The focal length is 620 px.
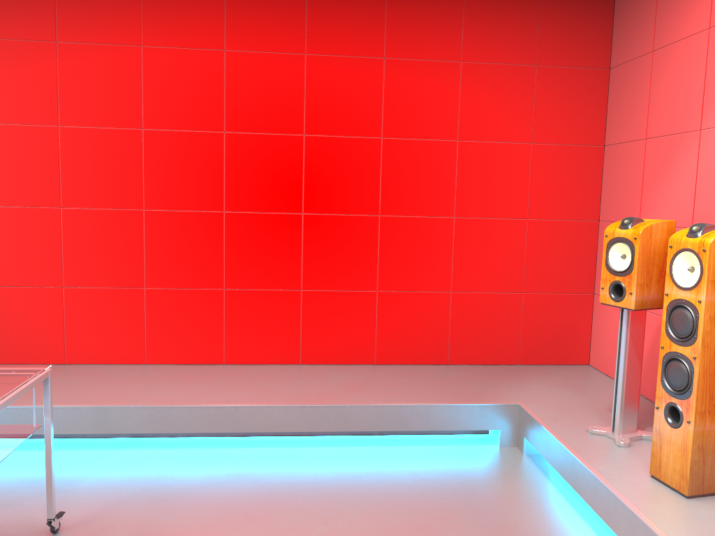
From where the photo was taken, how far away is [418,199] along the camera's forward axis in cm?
406

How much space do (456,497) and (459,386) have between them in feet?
3.12

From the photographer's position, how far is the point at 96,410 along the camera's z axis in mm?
3219

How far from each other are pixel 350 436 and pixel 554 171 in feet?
7.16

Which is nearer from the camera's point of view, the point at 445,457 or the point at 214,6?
the point at 445,457

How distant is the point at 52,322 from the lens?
3926 mm

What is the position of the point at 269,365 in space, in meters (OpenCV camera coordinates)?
(-0.58, 0.64, 4.08)

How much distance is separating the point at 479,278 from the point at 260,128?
1.74 metres

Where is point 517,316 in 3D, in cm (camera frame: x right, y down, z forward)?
(109, 33, 421)

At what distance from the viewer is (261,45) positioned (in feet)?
12.7

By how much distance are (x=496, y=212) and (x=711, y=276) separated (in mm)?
1922

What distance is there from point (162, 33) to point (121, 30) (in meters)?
0.24

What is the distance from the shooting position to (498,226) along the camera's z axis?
163 inches

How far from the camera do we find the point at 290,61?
3.88 m

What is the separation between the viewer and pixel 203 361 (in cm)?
405

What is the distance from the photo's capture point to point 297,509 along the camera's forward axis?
8.87 feet

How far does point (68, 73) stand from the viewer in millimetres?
3766

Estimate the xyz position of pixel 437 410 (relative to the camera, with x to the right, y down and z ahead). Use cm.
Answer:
(44, 78, 339)

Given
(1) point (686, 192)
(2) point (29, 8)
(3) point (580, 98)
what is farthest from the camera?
(3) point (580, 98)

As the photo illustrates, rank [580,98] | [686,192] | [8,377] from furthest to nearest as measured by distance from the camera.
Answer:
[580,98] → [686,192] → [8,377]

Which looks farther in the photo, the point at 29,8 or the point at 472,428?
the point at 29,8

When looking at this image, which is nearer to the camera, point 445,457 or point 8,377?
point 8,377

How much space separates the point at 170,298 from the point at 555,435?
96.7 inches
